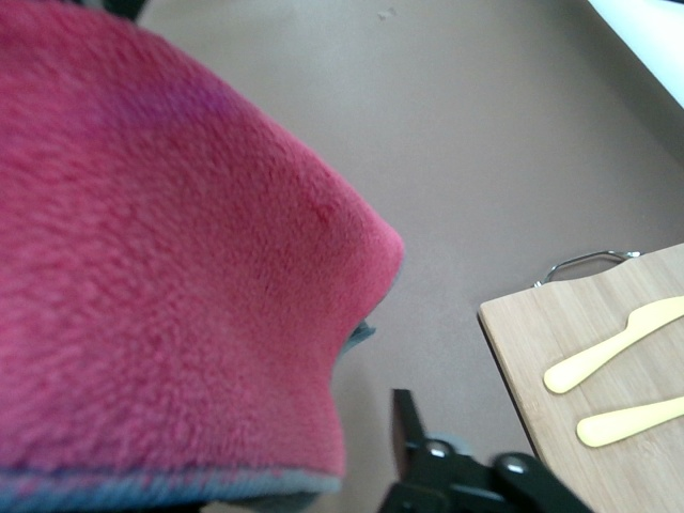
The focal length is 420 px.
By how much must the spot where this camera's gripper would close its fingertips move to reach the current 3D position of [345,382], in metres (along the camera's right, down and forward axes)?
(0.012, 0.058, 0.229)

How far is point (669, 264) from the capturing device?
39.3cm

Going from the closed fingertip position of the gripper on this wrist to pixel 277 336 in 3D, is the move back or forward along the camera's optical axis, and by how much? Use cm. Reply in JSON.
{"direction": "back", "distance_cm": 4.5}

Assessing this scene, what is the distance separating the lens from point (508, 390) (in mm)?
373

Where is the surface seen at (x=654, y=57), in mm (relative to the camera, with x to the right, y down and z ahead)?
(378, -245, 500)

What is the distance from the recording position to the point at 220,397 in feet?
0.302

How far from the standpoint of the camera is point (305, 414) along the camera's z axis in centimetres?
13.0

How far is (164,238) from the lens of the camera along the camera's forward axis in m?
0.083

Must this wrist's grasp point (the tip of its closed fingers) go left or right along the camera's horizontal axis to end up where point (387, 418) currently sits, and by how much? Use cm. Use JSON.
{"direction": "right", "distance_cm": 5.0}

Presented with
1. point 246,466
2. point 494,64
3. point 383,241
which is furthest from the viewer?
point 494,64

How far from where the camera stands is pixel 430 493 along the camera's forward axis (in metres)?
0.089

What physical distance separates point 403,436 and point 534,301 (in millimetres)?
316

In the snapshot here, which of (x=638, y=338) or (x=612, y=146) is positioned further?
(x=612, y=146)

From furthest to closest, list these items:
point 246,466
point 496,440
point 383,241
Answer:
1. point 496,440
2. point 383,241
3. point 246,466

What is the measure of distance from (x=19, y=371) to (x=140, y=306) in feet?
0.067

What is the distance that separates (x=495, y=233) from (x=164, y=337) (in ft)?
1.354

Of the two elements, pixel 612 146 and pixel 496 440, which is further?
pixel 612 146

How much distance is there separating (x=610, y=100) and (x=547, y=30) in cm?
15.0

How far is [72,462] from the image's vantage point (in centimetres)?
6.3

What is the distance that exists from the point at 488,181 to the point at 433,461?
16.34 inches

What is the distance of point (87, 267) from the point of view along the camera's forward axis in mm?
68

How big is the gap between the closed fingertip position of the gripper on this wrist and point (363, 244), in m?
0.068

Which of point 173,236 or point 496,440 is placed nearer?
point 173,236

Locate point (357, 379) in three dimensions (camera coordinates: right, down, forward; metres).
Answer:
(0.012, 0.115, 0.392)

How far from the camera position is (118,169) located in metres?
0.074

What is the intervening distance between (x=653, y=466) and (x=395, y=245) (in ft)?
1.018

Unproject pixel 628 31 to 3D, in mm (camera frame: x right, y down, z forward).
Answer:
(363, -289, 523)
